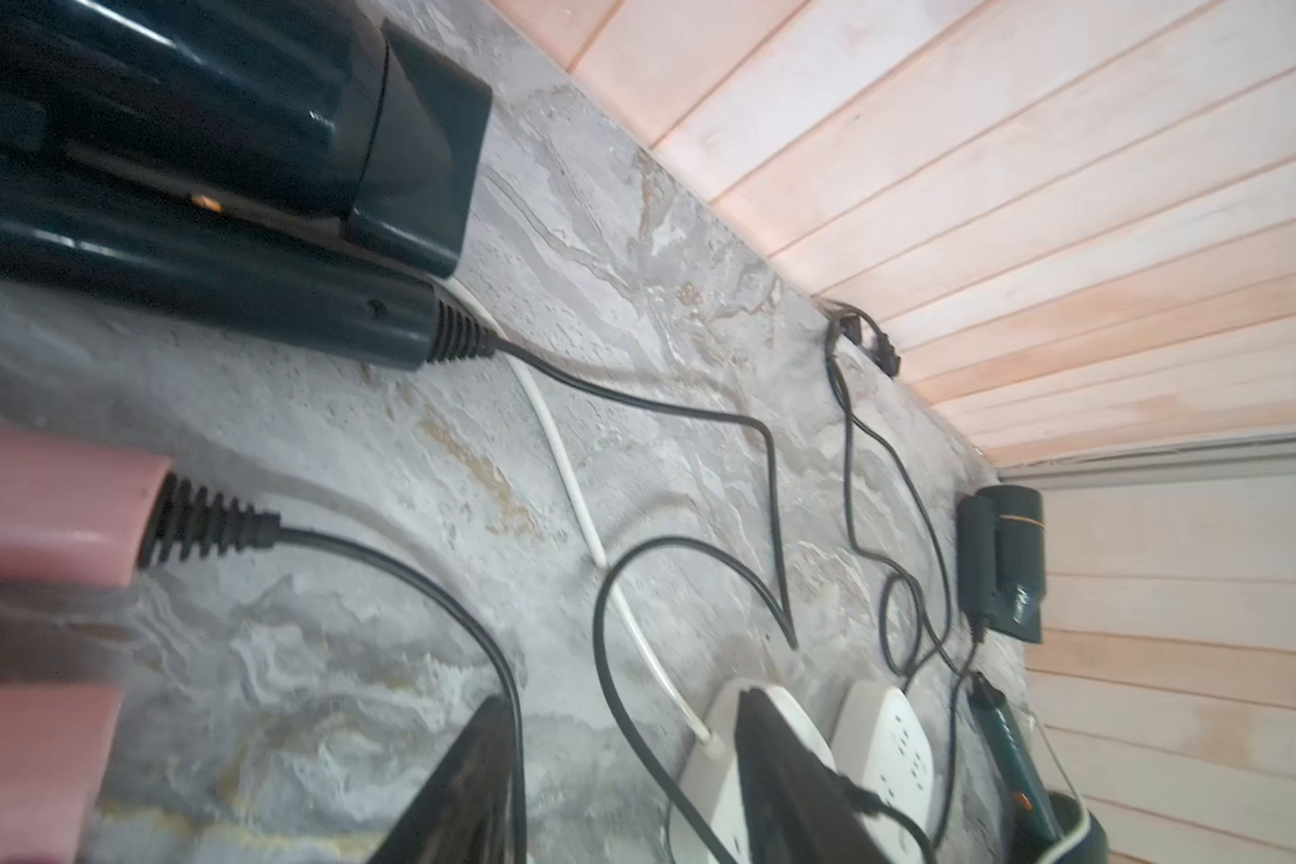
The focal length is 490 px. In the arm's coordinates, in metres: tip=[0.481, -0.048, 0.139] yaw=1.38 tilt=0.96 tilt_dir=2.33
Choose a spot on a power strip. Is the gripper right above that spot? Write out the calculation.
Power strip: at (879, 737)
Going straight down, the gripper lands at: (420, 648)
Error right in the image ~ 0.294 m
Error up in the image ~ -0.075 m
Image right, in the arm's axes = (cos(yaw), sin(yaw)) = (cos(1.38), sin(1.38)) = (0.190, 0.982)
Image up, in the arm's axes = (-sin(yaw), cos(yaw)) = (-0.982, 0.190)
Move = error right * image right + error up * image up = 0.294 * (0.190, 0.982) + (-0.075) * (-0.982, 0.190) = (0.130, 0.274) m
Goal = tip + move = (0.481, -0.048) + (0.130, 0.274) = (0.611, 0.226) m
Distance to move = sqrt(0.130**2 + 0.274**2) = 0.303 m
Lined up (within 0.02 m)? 0.303 >= 0.02, so no
